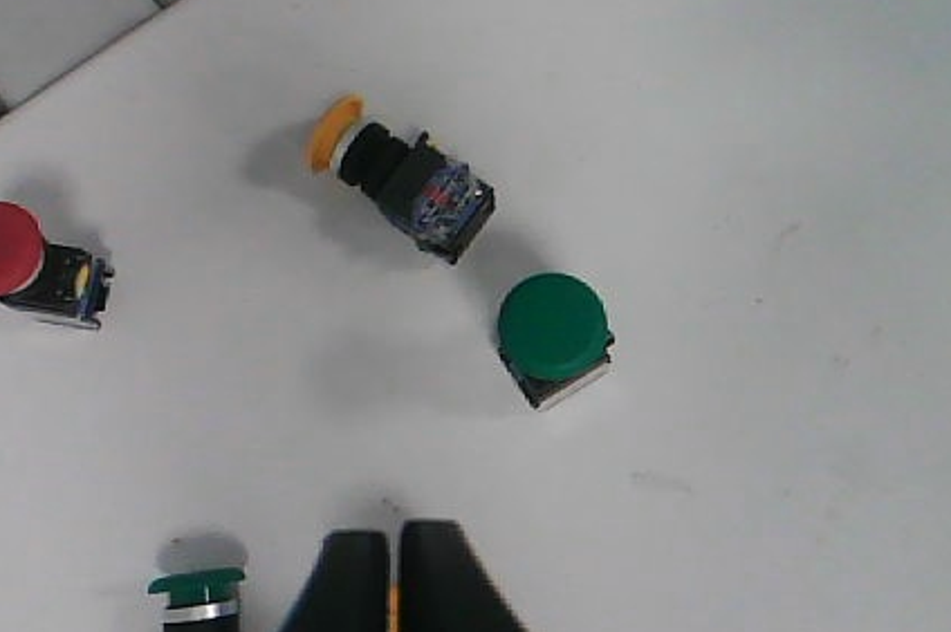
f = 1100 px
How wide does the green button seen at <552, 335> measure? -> Something like 37 mm.
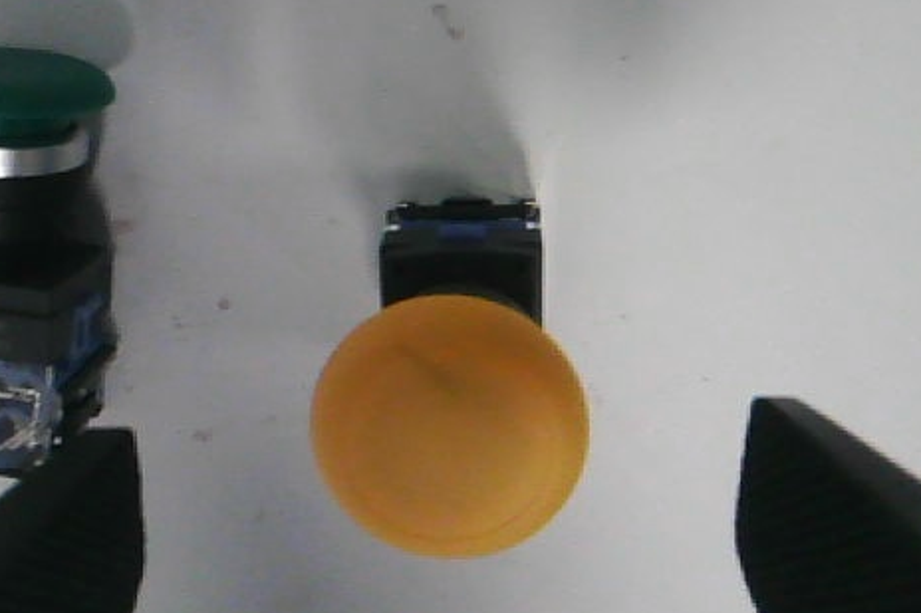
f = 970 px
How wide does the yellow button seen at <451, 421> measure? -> Something like 38 mm.
